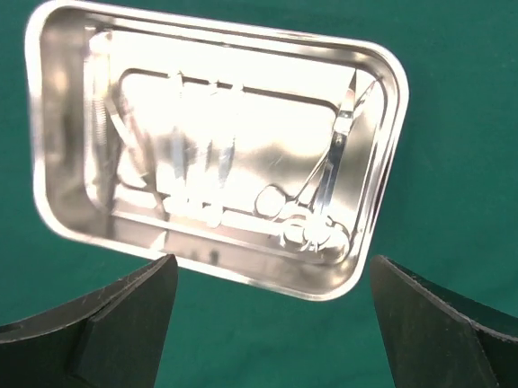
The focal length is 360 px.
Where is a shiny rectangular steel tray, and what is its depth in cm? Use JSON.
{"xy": [227, 147], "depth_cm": 26.7}
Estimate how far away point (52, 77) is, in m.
0.25
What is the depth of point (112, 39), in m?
0.26
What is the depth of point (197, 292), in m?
0.30
